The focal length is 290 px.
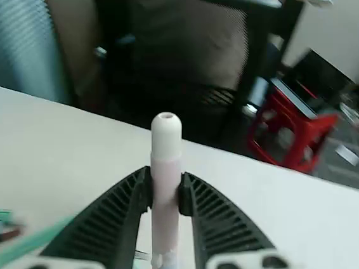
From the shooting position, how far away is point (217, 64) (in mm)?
728

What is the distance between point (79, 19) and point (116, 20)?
546 mm

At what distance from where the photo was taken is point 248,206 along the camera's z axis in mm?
493

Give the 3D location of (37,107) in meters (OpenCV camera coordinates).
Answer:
(-0.275, -0.051, 0.559)

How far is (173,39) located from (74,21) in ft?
2.12

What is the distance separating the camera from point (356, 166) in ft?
5.78

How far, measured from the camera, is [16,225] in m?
0.41

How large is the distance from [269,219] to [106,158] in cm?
30.1

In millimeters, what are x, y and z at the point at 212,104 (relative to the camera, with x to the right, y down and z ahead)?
(95, -86, 817)

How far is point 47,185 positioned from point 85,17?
0.96 m

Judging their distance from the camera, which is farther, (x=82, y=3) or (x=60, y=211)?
(x=82, y=3)

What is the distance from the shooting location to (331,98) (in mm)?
1177

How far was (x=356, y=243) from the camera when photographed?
48.5cm

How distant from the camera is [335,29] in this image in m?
1.80

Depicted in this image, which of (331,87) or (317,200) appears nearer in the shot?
(317,200)

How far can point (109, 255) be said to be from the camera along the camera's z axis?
0.286ft

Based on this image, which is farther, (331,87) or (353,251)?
(331,87)

